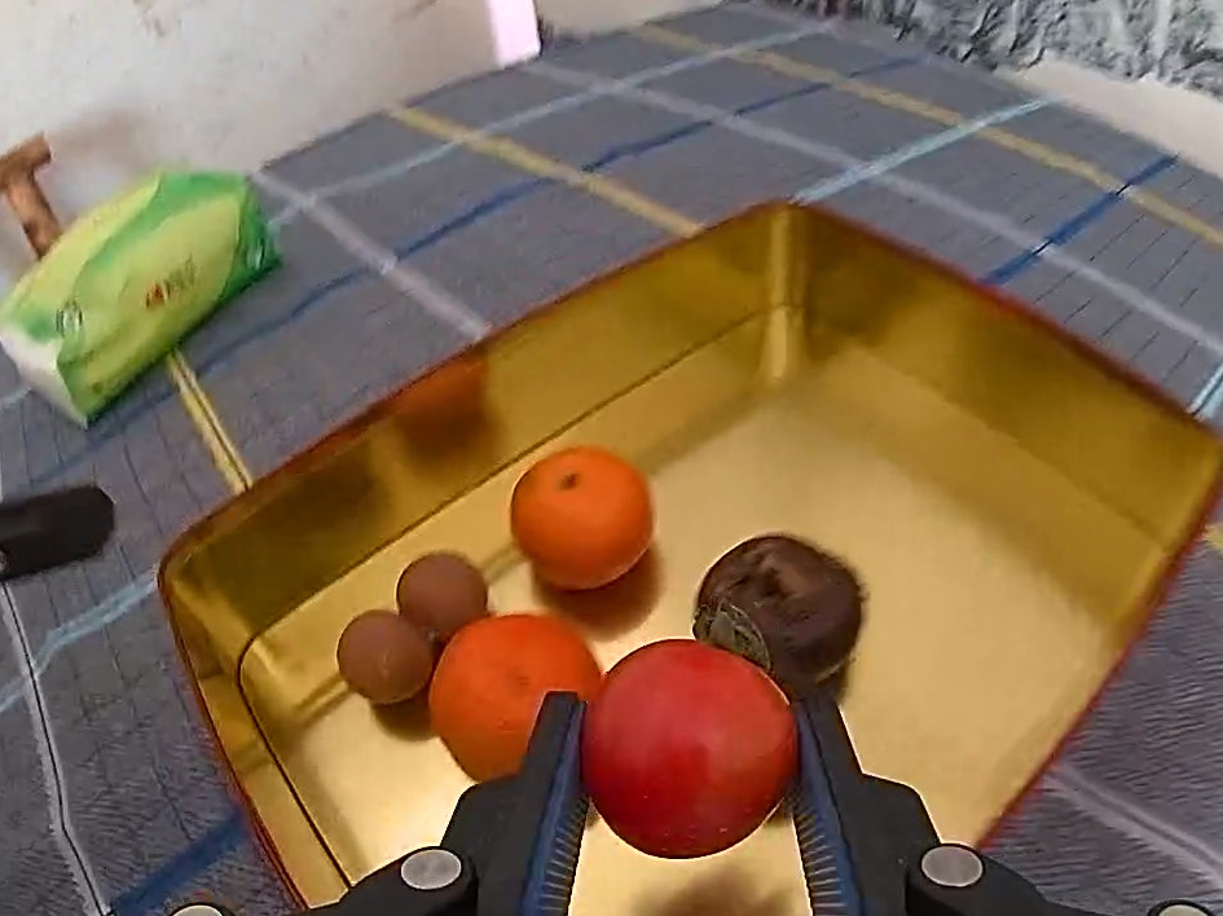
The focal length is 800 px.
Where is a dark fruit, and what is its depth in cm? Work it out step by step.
Location: (443, 590)
Opposite edges: (405, 617), (478, 569)
Size in pixels = √((478 - 405)² + (617 - 569)²) = 87 px
True size ≈ 2.3 cm
Depth = focal length · true size / size in pixels = 800 · 2.3 / 87 = 21.1 cm
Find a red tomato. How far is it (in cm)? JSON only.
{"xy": [687, 730], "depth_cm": 10.3}
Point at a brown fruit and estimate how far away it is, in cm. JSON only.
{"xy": [385, 654], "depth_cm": 18.5}
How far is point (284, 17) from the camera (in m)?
0.776
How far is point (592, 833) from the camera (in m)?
0.175
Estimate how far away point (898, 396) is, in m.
0.262
